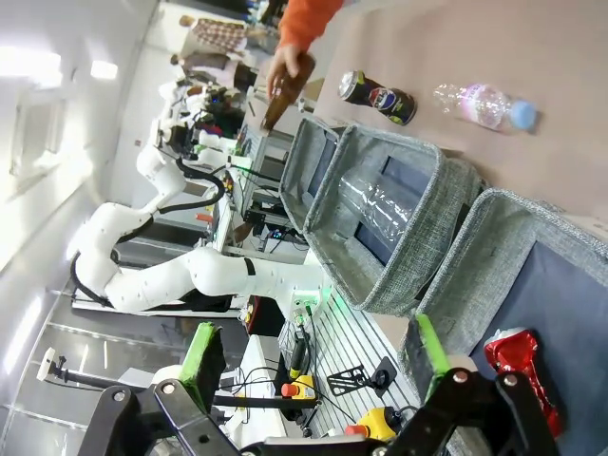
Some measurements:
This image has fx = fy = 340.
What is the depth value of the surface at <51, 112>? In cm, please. 251.4 cm.
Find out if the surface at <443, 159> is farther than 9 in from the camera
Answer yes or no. Yes.
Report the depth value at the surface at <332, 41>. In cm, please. 313.3 cm.
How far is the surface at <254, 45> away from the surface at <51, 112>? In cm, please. 280.1 cm.
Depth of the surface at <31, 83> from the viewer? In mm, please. 2004 mm.
